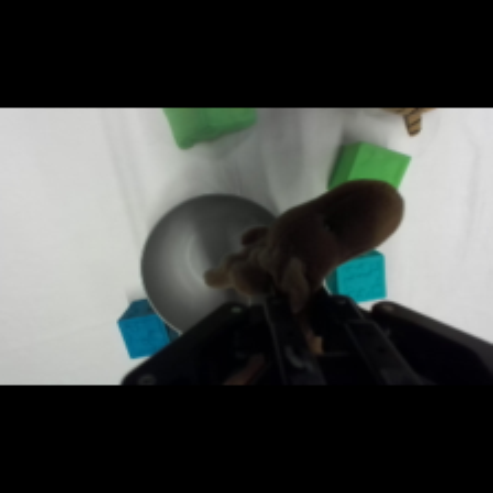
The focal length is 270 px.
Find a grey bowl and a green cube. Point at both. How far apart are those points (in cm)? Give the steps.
Grey bowl: pixel (190, 240), depth ≈ 34.6 cm
Green cube: pixel (190, 126), depth ≈ 27.0 cm
Offset across the image ≈ 11.5 cm
Depth offset = 34.6 - 27.0 = 7.6 cm
Distance = sqrt(offset across the image^2 + depth offset^2) = sqrt(11.5^2 + 7.6^2) = 13.8 cm
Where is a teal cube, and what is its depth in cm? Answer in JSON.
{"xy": [362, 280], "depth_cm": 31.1}
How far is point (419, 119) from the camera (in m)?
0.302
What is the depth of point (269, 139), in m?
0.315
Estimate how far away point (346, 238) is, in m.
0.131
